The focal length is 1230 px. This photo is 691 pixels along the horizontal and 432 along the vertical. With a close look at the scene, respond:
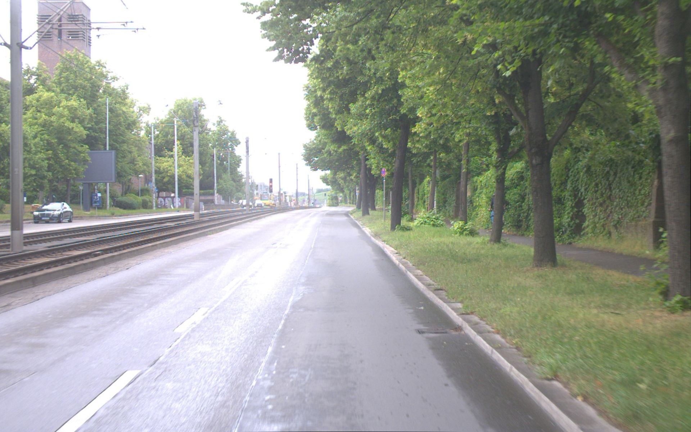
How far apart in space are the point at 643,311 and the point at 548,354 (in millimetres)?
3203

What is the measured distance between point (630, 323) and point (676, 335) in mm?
1029

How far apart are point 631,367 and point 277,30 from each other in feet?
49.8

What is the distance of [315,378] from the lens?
1018 cm

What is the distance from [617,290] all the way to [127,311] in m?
6.55

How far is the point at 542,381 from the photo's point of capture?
9.47 metres

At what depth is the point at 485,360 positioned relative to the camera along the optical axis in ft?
36.2

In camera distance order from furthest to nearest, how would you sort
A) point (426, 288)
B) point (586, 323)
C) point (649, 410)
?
point (426, 288), point (586, 323), point (649, 410)

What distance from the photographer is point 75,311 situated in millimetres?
15492

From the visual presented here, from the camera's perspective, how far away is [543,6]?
15316 millimetres

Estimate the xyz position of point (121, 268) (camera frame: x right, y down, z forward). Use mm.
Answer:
(-4352, 1100, 24251)

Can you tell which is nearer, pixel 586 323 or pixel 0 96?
pixel 586 323

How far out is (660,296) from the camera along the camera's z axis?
1575 centimetres

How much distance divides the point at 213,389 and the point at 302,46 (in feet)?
47.2

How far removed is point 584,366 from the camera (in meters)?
9.28

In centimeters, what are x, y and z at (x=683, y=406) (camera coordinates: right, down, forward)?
(208, 118, 754)

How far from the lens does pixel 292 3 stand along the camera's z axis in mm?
21420

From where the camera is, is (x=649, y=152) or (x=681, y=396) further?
(x=649, y=152)

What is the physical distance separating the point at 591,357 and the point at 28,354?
5.15 meters

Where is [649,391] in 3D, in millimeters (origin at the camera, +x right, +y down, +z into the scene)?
(2027, 1184, 8177)

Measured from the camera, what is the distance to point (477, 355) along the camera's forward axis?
11510 millimetres

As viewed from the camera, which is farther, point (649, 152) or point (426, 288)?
point (649, 152)

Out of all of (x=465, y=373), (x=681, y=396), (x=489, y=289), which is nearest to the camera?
(x=681, y=396)
